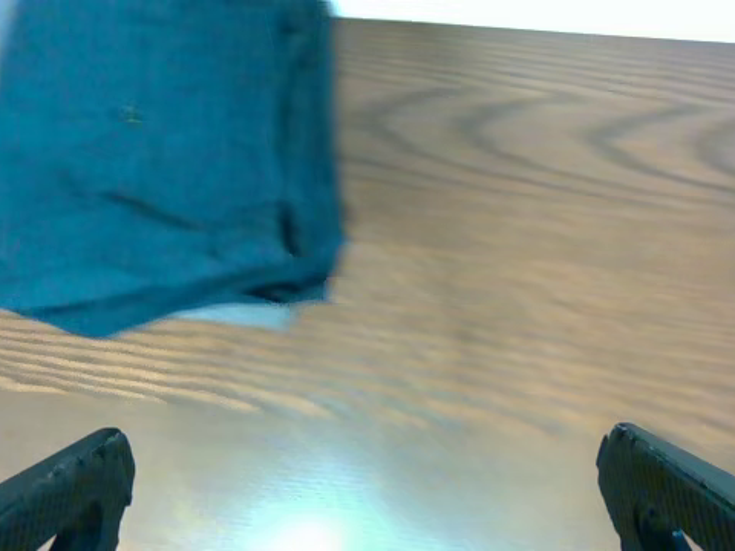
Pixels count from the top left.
Prompt: which one is more distant the point at <146, 525> or the point at <538, 88>
Response: point at <538, 88>

Prompt: What's the as-the-crow-flies distance from the point at <360, 175> to the point at <346, 143> in cm? Just the number.
Response: 3.2

Prompt: How much distance separates the camera from the point at <346, 143> in cm? Just the number.
Response: 43.3

